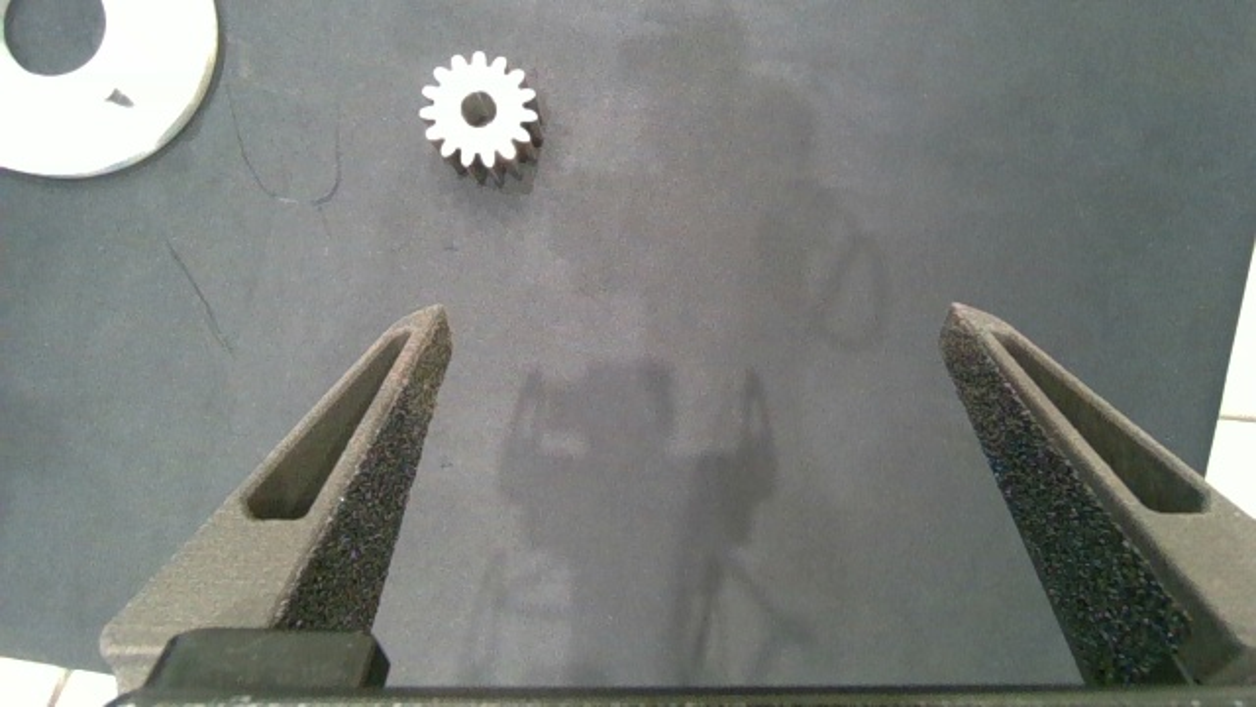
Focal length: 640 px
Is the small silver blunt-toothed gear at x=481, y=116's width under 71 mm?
yes
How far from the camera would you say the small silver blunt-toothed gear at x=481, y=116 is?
around 292 mm
